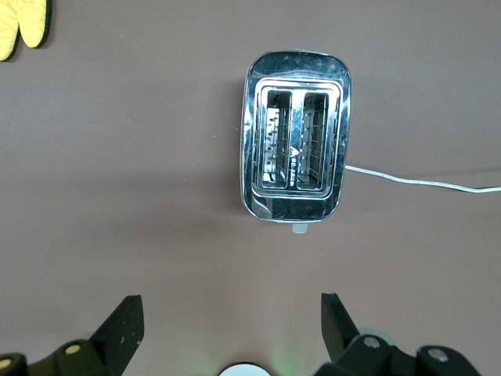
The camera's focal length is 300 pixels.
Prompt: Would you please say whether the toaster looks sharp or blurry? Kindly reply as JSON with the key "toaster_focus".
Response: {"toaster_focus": "sharp"}

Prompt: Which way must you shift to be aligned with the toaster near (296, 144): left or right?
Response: Right, that's it.

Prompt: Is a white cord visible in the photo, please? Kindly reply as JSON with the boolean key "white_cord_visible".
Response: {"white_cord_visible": true}

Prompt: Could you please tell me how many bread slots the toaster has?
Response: Two slots

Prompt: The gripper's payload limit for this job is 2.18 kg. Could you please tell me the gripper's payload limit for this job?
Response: The gripper's payload limit is 2.18 kg.

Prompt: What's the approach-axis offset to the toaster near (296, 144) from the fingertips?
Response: Roughly 28.7 centimetres ahead of the tips.

